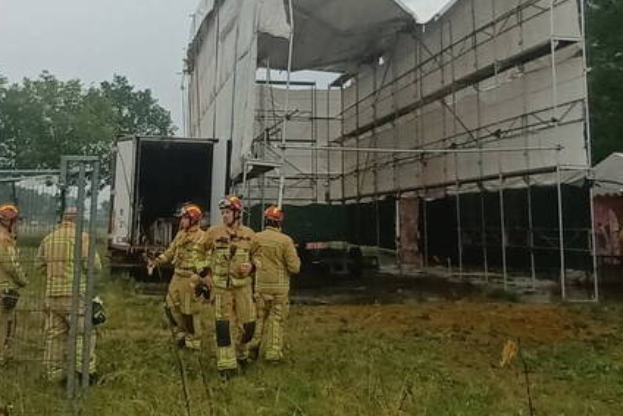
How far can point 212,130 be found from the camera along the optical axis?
1938 centimetres

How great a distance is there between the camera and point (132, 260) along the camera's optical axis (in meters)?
16.9

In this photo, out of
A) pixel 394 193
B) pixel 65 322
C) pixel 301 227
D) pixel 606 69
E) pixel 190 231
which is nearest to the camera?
pixel 65 322

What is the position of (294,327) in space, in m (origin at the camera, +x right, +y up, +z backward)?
(-0.22, -1.42, -10.74)

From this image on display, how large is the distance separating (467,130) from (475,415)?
500 inches

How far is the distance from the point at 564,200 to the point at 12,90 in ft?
123

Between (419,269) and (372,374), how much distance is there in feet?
45.0

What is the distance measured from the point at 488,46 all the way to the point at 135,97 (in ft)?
144

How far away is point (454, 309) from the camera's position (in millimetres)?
12417

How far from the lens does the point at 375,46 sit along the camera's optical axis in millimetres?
22175

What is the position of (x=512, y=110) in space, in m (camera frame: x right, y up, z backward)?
(3.83, 1.89, -16.54)

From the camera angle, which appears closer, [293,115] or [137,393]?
[137,393]

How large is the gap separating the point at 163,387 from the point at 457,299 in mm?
8630

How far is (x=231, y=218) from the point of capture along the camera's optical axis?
8620 millimetres

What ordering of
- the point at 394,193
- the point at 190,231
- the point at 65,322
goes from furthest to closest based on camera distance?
the point at 394,193 > the point at 190,231 > the point at 65,322

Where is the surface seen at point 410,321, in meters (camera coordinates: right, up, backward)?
(1.22, -1.38, -11.06)

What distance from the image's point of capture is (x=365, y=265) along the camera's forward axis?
19826 mm

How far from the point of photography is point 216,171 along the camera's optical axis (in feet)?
51.6

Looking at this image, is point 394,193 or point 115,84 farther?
point 115,84

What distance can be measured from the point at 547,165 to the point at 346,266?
4.98 m

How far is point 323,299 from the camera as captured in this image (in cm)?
1407

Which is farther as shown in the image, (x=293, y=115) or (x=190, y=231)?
(x=293, y=115)

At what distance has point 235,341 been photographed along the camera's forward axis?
27.9ft
